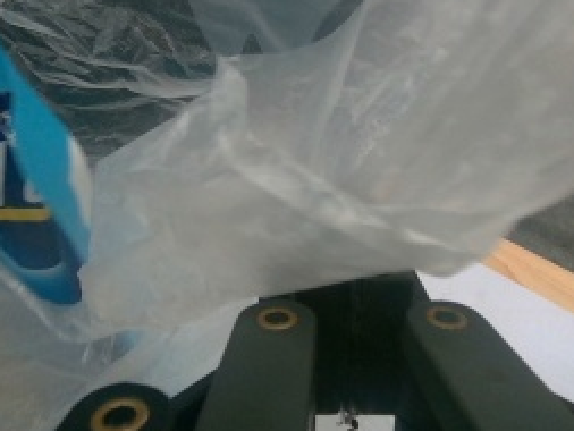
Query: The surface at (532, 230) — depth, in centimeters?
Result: 136.2 cm
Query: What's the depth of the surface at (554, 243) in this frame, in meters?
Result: 1.317 m
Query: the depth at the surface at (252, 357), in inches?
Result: 2.6 in
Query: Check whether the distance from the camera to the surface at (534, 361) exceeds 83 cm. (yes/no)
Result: No
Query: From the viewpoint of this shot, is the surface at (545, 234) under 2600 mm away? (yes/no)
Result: Yes
